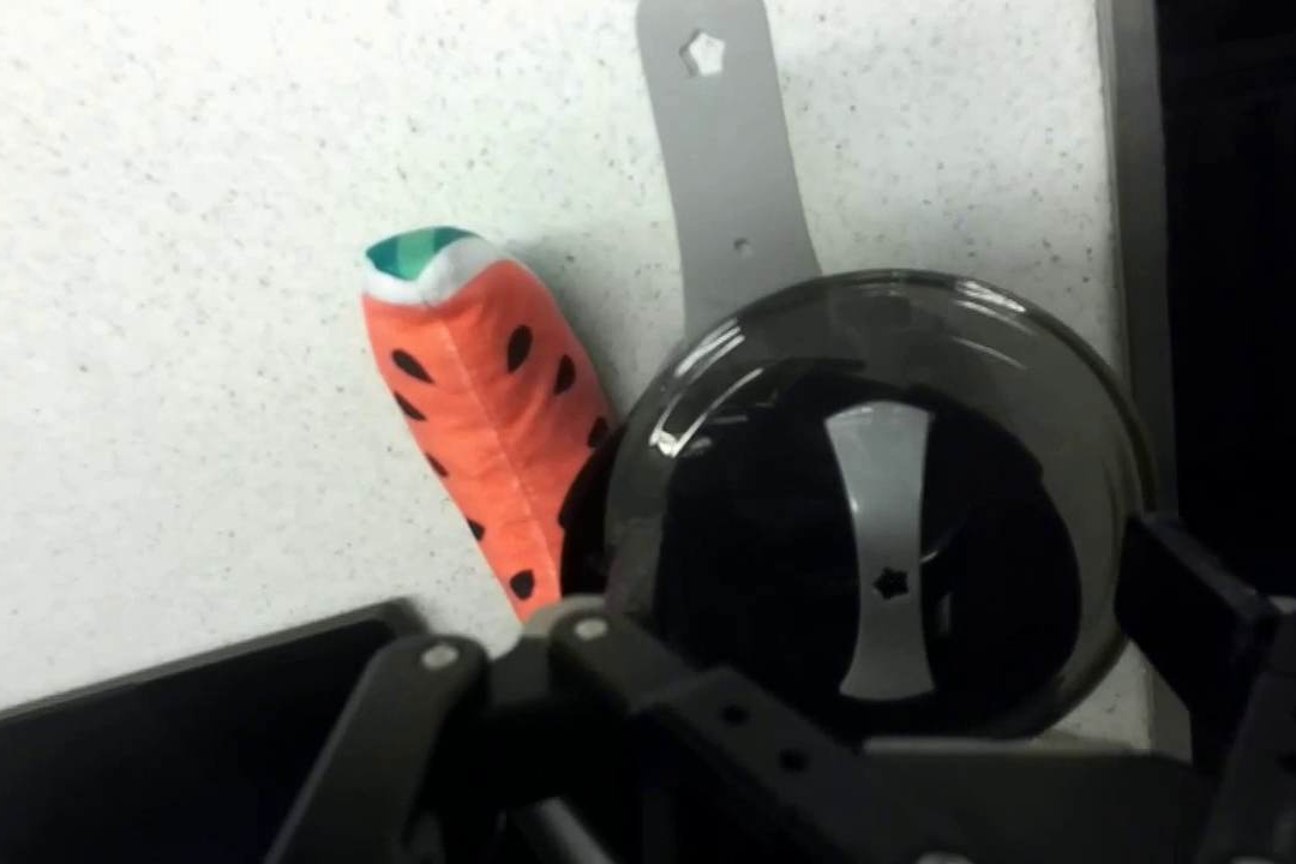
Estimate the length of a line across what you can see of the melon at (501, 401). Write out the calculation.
Actual size ≈ 4.8 cm
Edges: (418, 448), (586, 355)
Apparent size = √((586 - 418)² + (448 - 355)²) = 192 px
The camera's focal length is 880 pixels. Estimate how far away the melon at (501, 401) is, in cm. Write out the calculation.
Distance = focal length × actual size / apparent size = 880 × 4.8 / 192 = 22.0 cm
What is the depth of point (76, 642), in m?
0.333
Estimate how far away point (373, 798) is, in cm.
8.6
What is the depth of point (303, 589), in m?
0.307
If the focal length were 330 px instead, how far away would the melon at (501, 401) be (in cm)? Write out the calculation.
Distance = focal length × actual size / apparent size = 330 × 4.8 / 192 = 8.2 cm
